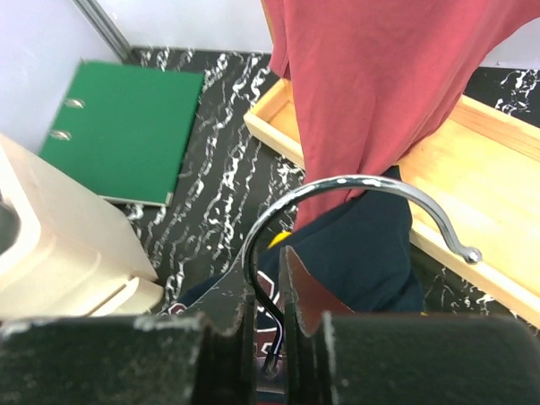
### What is the depth value of the point at (x=156, y=70)? Use inches.
The camera is 30.7 inches from the point at (x=156, y=70).

### What is the depth value of the point at (x=43, y=299)? Use inches.
The camera is 17.1 inches from the point at (x=43, y=299).

### What is the depth value of the point at (x=358, y=67)? Use inches.
The camera is 14.0 inches from the point at (x=358, y=67).

### What is the depth value of the point at (x=328, y=211)? Use inches.
The camera is 19.5 inches from the point at (x=328, y=211).

### What is the depth value of the point at (x=359, y=116)? Use inches.
The camera is 15.9 inches from the point at (x=359, y=116).

